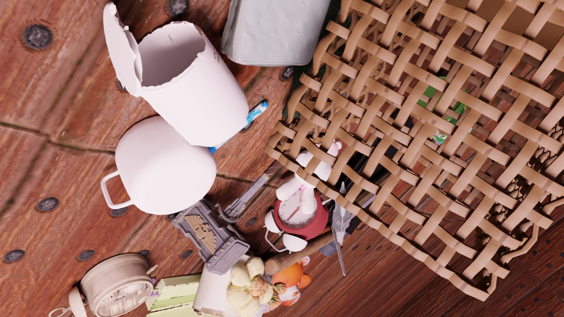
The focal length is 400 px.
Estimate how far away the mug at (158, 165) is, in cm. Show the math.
Edge pixels: (101, 180), (214, 180)
True size parallel to the image plane ≈ 12.0 cm
Size in pixels = 214 - 101 = 113 px
Distance from the camera = focal length * true size / size in pixels = 400 * 12.0 / 113 = 42.5 cm
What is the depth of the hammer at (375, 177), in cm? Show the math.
Edge pixels: (381, 139), (330, 222)
True size parallel to the image plane ≈ 17.9 cm
Size in pixels = sqrt((381 - 330)^2 + (222 - 139)^2) = 97 px
Distance from the camera = focal length * true size / size in pixels = 400 * 17.9 / 97 = 73.8 cm
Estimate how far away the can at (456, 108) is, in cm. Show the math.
Edge pixels: (444, 76), (438, 144)
True size parallel to the image plane ≈ 12.0 cm
Size in pixels = sqrt((444 - 438)^2 + (144 - 76)^2) = 68 px
Distance from the camera = focal length * true size / size in pixels = 400 * 12.0 / 68 = 70.6 cm
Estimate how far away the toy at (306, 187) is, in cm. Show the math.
Edge pixels: (334, 140), (304, 214)
True size parallel to the image plane ≈ 12.4 cm
Size in pixels = sqrt((334 - 304)^2 + (214 - 140)^2) = 80 px
Distance from the camera = focal length * true size / size in pixels = 400 * 12.4 / 80 = 62.0 cm
